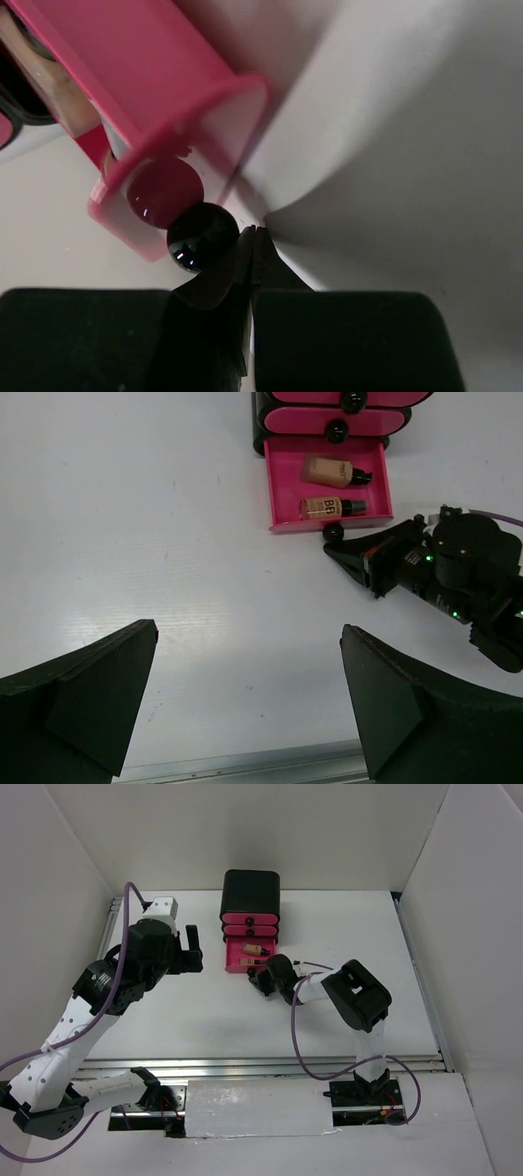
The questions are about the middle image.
Weighing the surface at x=421, y=422 against the surface at x=136, y=744 for camera distance, the nearer is the surface at x=136, y=744.
Weighing the surface at x=496, y=441 against the metal rail at x=243, y=768 for camera distance, the nearer is the metal rail at x=243, y=768.
Weighing the surface at x=261, y=572 against the surface at x=471, y=437 for camera distance, the nearer is the surface at x=261, y=572.
Weighing the surface at x=468, y=611 against the surface at x=313, y=698 for camera distance, the nearer is the surface at x=468, y=611.
The surface at x=421, y=422 and the metal rail at x=243, y=768 are 59.1 centimeters apart.
